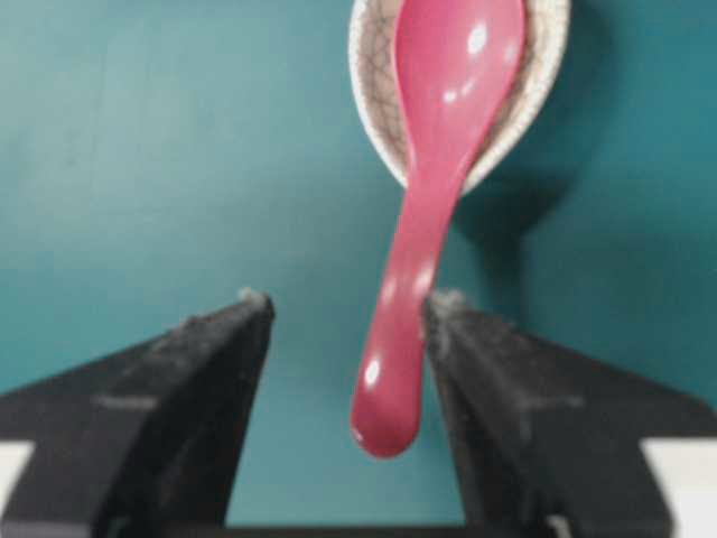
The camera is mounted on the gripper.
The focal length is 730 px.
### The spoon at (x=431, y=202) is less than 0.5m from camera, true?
Yes.

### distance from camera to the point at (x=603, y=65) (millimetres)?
225

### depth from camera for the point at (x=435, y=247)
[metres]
0.192

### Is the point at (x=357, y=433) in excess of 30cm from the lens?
No.

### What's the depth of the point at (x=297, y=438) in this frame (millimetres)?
227

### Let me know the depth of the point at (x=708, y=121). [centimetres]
21.4

